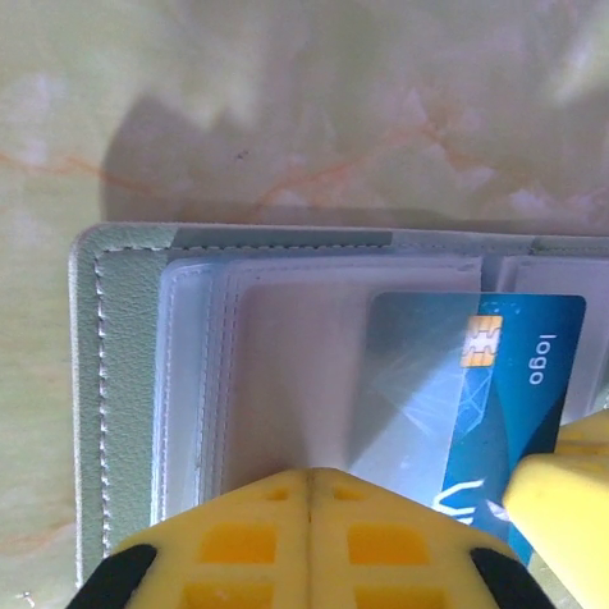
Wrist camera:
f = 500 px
left or right the grey-green stitched bifold card holder @ (94, 384):
left
gripper-frame vertical shift to the grey-green stitched bifold card holder @ (94, 384):
up 27 millimeters
